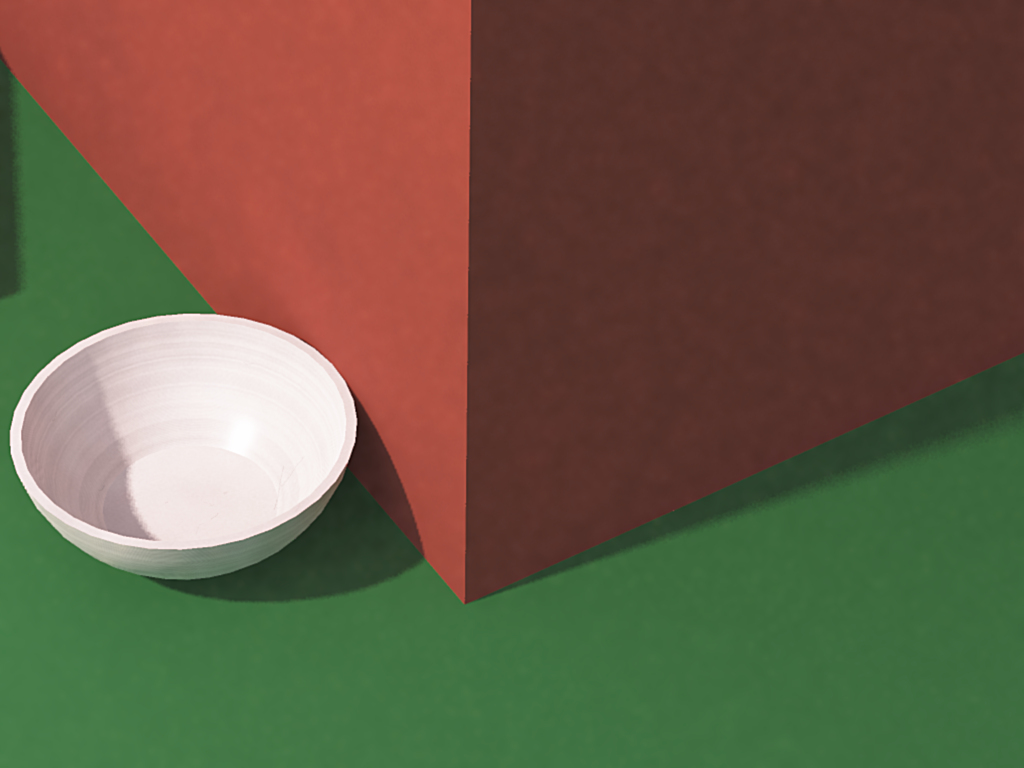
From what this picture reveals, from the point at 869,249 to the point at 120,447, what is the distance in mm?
228

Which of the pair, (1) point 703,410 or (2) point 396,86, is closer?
(2) point 396,86

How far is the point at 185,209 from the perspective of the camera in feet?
2.881

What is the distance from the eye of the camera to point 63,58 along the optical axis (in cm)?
92.8

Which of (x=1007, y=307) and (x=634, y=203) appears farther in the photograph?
(x=1007, y=307)

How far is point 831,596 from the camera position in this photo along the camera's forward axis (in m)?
0.801

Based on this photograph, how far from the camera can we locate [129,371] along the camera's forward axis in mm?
832

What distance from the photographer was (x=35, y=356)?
0.871 meters

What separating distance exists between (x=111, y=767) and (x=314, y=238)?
0.524 ft

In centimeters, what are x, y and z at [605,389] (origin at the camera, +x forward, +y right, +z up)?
(77.3, 2.6, -0.2)

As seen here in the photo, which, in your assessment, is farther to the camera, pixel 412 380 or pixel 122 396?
pixel 122 396

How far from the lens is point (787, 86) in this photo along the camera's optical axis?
0.740 metres

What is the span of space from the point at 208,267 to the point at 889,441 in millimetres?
219

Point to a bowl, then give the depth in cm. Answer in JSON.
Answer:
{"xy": [184, 443], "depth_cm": 83.6}

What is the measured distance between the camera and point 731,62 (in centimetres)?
72.2

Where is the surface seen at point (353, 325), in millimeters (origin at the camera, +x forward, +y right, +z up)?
(793, -45, 17)

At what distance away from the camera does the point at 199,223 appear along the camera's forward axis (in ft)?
2.860

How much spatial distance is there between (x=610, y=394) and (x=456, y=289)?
73 mm
